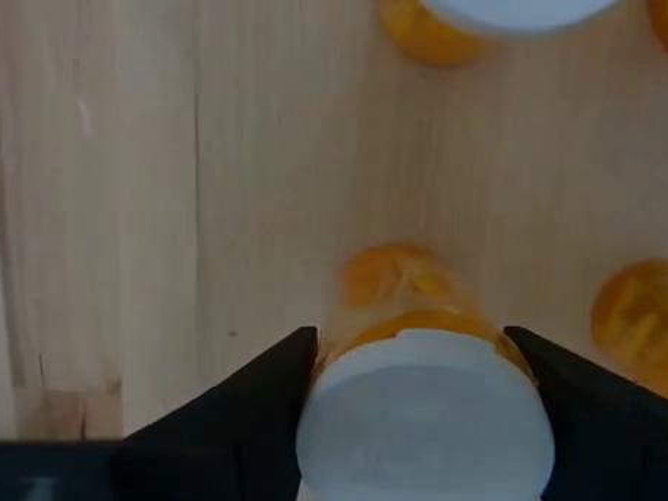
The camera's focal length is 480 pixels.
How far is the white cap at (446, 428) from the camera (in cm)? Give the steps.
Actual span ≈ 4.1 cm
Opposite edges: (299, 428), (550, 428)
Span in the image = 550 − 299 = 251 px
Distance = focal length × actual span / span in the image = 480 × 4.1 / 251 = 7.8 cm
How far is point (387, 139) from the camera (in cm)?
14.0
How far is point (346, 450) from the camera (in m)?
0.079
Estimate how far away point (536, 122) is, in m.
0.143
